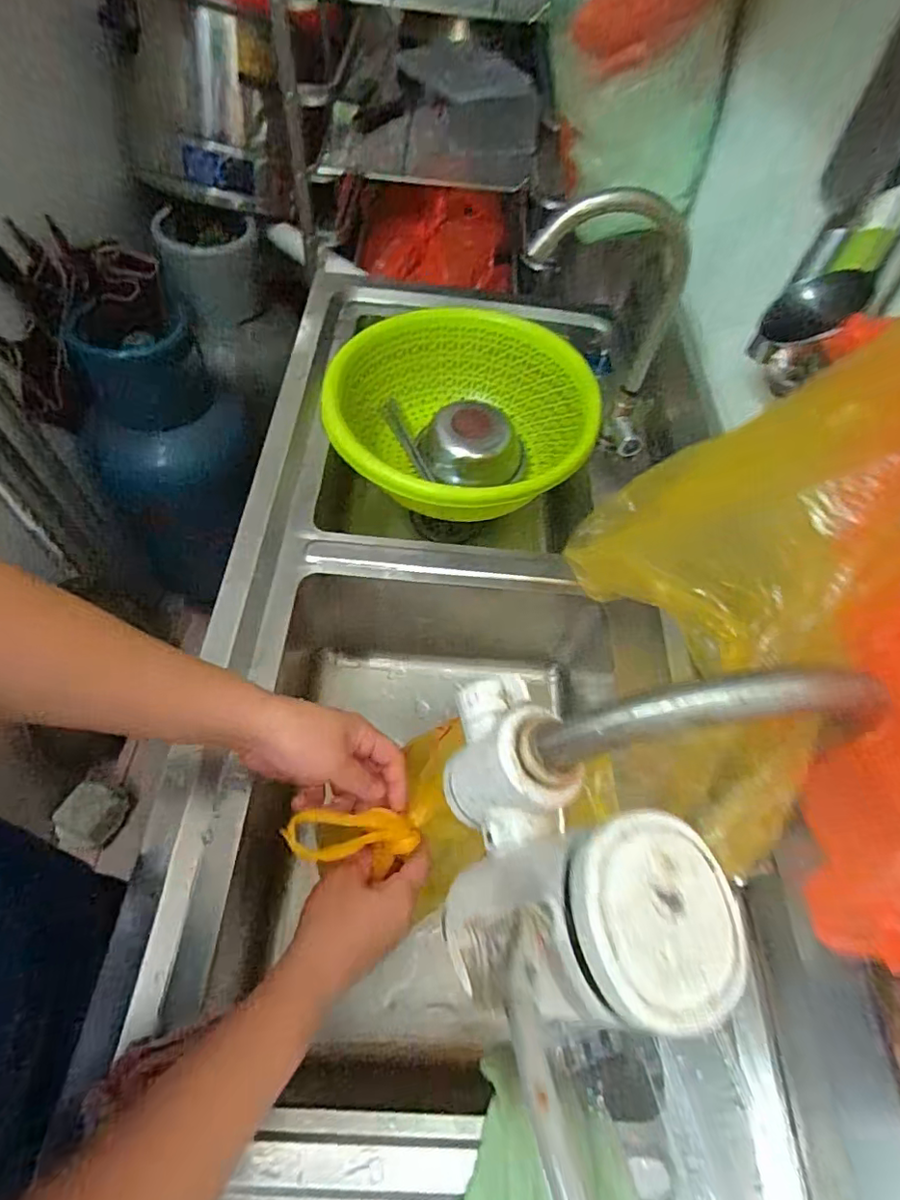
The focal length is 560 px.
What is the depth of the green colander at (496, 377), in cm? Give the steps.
Edges: (319, 413), (601, 413)
Physical size ≈ 38.2 cm
Size in pixels = 601 - 319 = 282 px
Depth = focal length * physical size / size in pixels = 560 * 38.2 / 282 = 75.9 cm
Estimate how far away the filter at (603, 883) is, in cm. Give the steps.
Edges: (503, 682), (503, 1004)
Physical size ≈ 12.7 cm
Size in pixels = 1004 - 682 = 322 px
Depth = focal length * physical size / size in pixels = 560 * 12.7 / 322 = 22.1 cm
